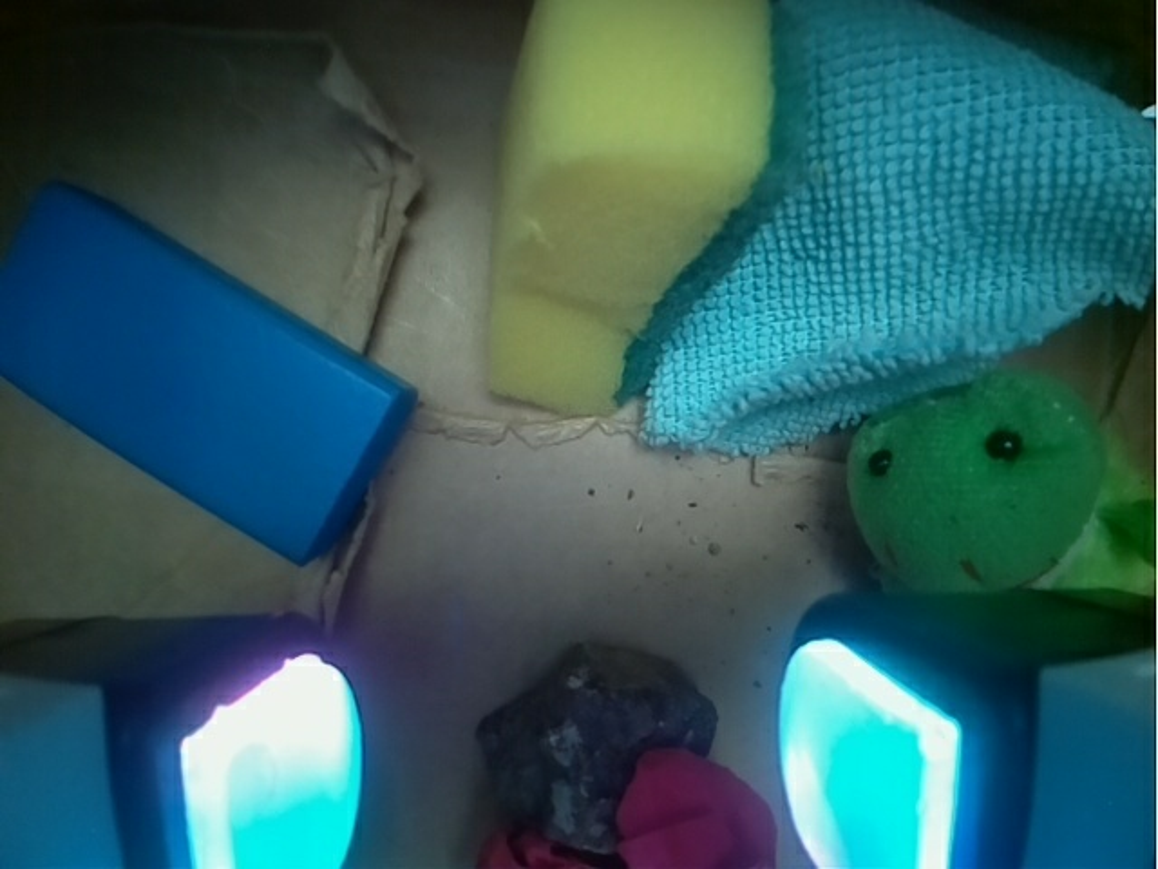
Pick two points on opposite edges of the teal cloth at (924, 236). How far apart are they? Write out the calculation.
Actual size: about 6.1 cm
Edges: (846, 425), (1007, 41)
Apparent size = sqrt((1007 - 846)^2 + (425 - 41)^2) = 416 px
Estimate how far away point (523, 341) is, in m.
0.089
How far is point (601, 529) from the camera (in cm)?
11.2
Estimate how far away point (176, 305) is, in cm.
8.2
